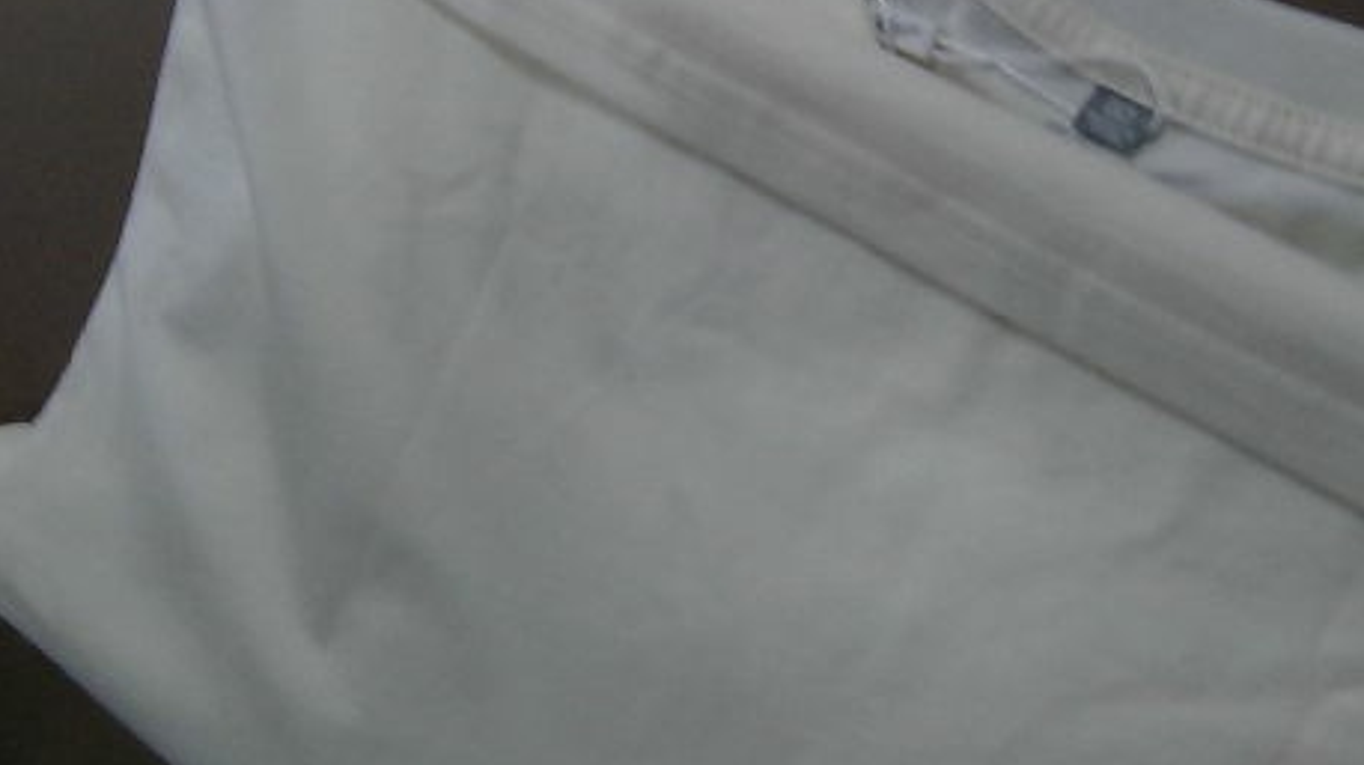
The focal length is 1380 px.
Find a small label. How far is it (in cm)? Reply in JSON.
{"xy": [1115, 120], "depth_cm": 28.9}
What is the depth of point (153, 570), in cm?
40.0
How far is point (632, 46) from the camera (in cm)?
33.3
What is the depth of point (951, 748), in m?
0.311
